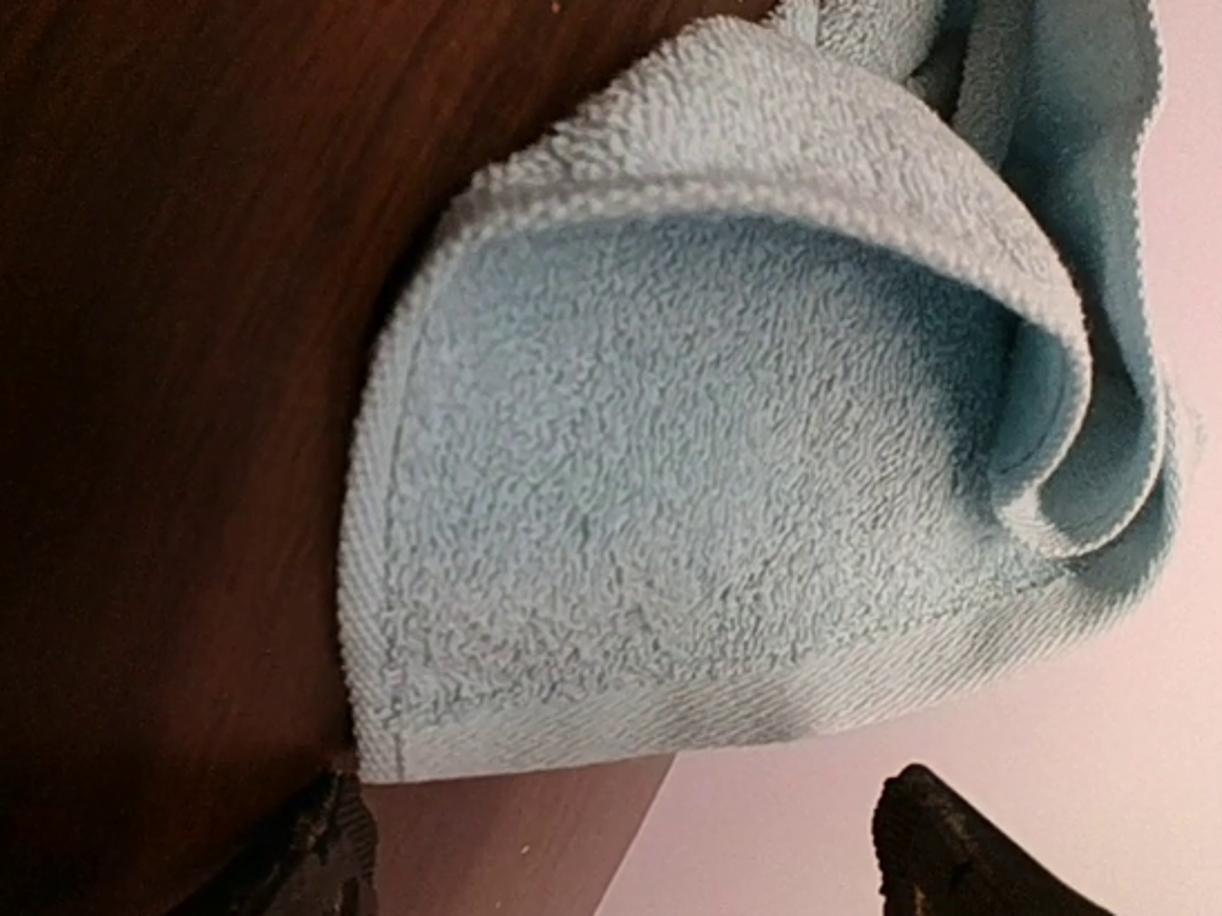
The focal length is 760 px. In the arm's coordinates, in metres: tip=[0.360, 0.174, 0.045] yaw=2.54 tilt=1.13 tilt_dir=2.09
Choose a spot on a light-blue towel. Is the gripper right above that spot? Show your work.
Light-blue towel: pixel (765, 436)
Where the gripper would land: (498, 752)
Error right in the picture ≈ 0.054 m
Error up in the picture ≈ 0.021 m
Picture right, in the arm's axes = (cos(yaw), sin(yaw)) = (cos(2.54), sin(2.54)) = (-0.824, 0.566)
Picture up, in the arm's axes = (-sin(yaw), cos(yaw)) = (-0.566, -0.824)
Move = error right × picture right + error up × picture up = 0.054 × (-0.824, 0.566) + 0.021 × (-0.566, -0.824) = (-0.056, 0.013) m
Target = tip + move = (0.360, 0.174) + (-0.056, 0.013) = (0.304, 0.187) m
Length of the move = √((-0.056)² + 0.013²) = 0.057 m
Lined up (within 0.02 m)? 0.057 ≥ 0.02, so no
